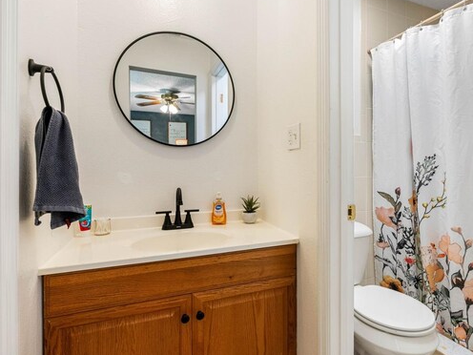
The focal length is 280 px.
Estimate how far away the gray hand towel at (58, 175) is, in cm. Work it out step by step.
Edges: (47, 106), (61, 227)
Actual span ≈ 37.1 cm
Apparent span = √((61 - 47)² + (227 - 106)²) = 122 px
Distance from the camera = focal length × actual span / apparent span = 280 × 37.1 / 122 = 85.1 cm
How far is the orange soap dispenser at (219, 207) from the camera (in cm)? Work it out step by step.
Edges: (219, 192), (218, 225)
Actual span ≈ 18.1 cm
Apparent span = √((219 - 218)² + (225 - 192)²) = 33 px
Distance from the camera = focal length × actual span / apparent span = 280 × 18.1 / 33 = 153.6 cm
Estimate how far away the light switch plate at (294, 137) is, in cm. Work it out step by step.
Edges: (293, 124), (294, 150)
Actual span ≈ 11.4 cm
Apparent span = √((294 - 293)² + (150 - 124)²) = 26 px
Distance from the camera = focal length × actual span / apparent span = 280 × 11.4 / 26 = 122.8 cm
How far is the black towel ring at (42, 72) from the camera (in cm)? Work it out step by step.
Edges: (32, 58), (62, 112)
Actual span ≈ 18.5 cm
Apparent span = √((62 - 32)² + (112 - 58)²) = 62 px
Distance from the camera = focal length × actual span / apparent span = 280 × 18.5 / 62 = 83.5 cm
